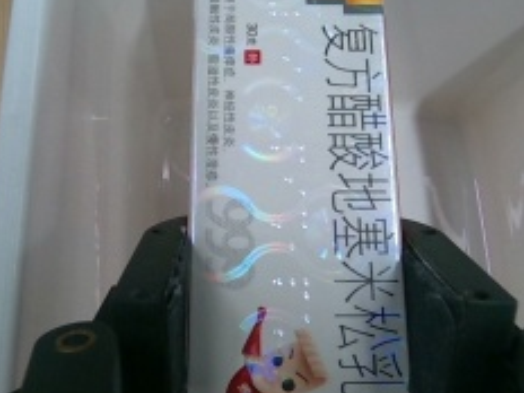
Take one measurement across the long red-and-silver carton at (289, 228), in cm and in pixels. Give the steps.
Real size ≈ 3.9 cm
Edges: (188, 228), (400, 228)
Size in pixels = 400 - 188 = 212 px
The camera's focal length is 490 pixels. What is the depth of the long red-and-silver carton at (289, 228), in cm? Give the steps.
Depth = focal length · real size / size in pixels = 490 · 3.9 / 212 = 9.0 cm
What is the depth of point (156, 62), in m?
0.20
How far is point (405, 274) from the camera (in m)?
0.09
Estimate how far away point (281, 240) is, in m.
0.09
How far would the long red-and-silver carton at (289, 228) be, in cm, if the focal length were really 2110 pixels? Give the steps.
Depth = focal length · real size / size in pixels = 2110 · 3.9 / 212 = 38.8 cm
